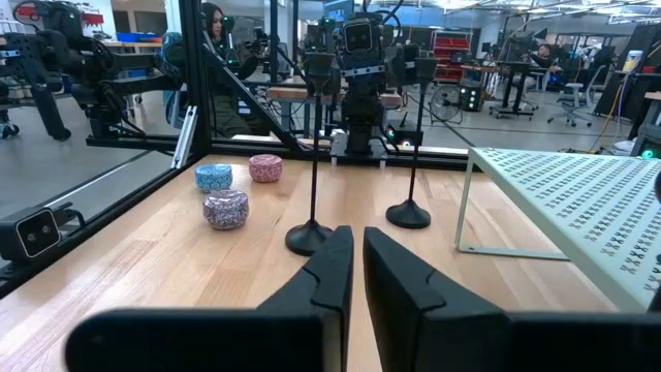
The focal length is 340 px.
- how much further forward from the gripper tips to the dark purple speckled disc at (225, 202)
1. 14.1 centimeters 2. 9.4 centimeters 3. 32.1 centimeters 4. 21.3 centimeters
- 3.
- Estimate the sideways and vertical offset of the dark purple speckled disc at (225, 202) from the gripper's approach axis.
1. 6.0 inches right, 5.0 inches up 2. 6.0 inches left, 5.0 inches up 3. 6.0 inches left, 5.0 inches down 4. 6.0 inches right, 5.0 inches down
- 3.
